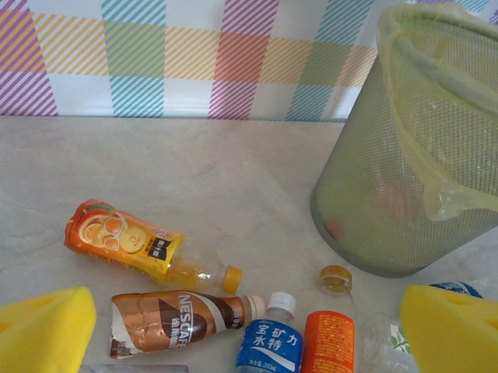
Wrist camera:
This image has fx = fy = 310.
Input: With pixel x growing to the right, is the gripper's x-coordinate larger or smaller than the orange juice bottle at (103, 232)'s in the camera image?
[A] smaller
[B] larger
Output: B
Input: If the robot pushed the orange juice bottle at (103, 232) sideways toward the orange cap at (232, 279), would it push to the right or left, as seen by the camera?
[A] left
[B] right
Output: B
